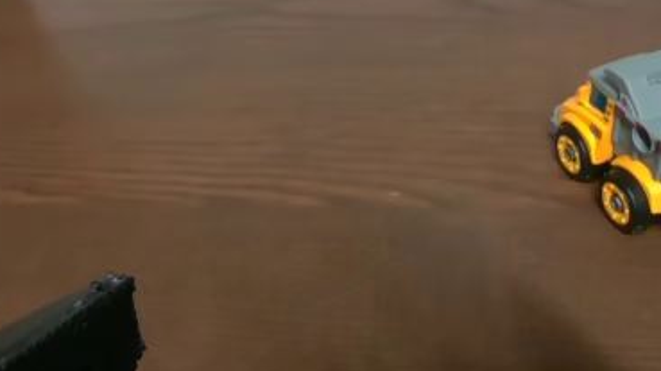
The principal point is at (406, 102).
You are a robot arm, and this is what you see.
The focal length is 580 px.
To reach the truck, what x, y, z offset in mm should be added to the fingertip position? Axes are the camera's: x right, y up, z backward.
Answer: (115, 17, -170)
